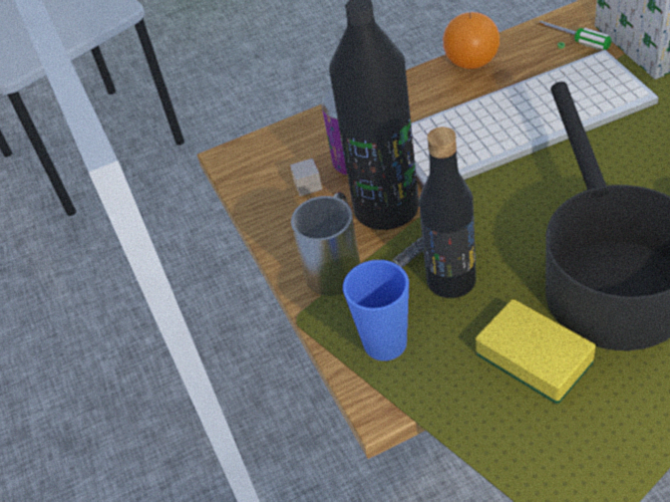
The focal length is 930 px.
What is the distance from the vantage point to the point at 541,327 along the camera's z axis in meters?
1.032

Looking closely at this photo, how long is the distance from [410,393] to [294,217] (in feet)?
0.813

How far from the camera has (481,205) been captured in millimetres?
1215

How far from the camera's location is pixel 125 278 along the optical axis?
2429 mm

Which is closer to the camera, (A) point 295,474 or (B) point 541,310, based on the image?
(B) point 541,310

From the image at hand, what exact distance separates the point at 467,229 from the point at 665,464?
320 millimetres

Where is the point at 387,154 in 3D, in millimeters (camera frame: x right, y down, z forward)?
(63, -115, 1118)

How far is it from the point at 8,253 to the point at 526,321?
6.137 feet

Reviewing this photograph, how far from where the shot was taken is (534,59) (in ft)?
4.620

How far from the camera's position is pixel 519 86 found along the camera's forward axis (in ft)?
4.396

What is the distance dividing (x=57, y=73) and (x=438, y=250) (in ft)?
1.663

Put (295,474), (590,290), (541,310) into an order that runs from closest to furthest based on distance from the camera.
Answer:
(590,290) → (541,310) → (295,474)

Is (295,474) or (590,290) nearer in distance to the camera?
(590,290)

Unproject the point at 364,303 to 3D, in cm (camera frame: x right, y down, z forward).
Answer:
(3.4, 6.0, 106.5)

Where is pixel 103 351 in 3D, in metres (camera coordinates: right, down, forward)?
(-0.562, 0.243, 2.275)

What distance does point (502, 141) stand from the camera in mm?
1266

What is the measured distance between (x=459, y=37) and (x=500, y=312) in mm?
490

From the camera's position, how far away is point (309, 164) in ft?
4.164

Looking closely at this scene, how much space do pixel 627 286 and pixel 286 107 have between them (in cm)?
185.4

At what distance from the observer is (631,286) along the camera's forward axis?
1089 millimetres

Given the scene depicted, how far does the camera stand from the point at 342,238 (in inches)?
42.64

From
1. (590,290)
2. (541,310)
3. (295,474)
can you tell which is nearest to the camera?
(590,290)
